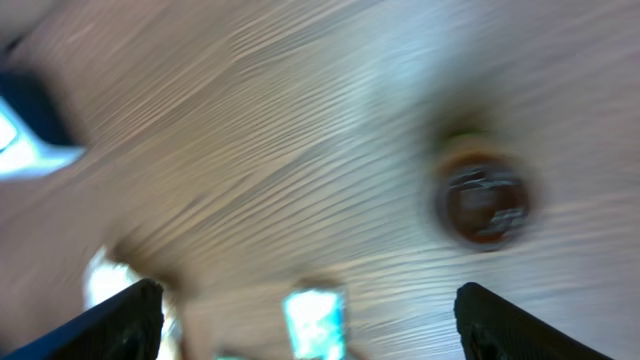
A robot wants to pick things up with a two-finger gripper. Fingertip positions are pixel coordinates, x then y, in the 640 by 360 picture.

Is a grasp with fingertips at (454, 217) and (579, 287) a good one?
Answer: No

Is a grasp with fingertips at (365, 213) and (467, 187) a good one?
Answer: No

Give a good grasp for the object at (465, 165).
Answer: [[417, 206], [537, 171]]

